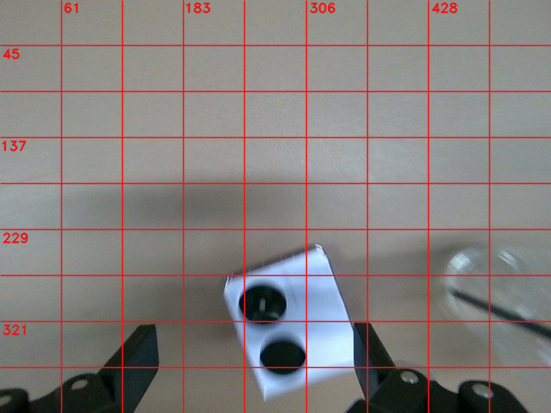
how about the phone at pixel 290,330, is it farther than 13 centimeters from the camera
Yep
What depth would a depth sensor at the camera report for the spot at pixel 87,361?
24.4 centimeters
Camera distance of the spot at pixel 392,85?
22.7 centimeters
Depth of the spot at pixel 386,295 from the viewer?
23.9 centimeters
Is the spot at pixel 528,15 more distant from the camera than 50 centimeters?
Nope
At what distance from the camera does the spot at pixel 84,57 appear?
22.7 centimeters
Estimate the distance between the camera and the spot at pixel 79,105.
23.0 centimeters
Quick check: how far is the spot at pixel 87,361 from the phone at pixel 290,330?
15.3 centimeters
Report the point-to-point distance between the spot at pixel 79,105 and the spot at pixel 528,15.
31.3 centimeters
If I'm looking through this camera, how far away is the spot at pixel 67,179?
23.4 centimeters
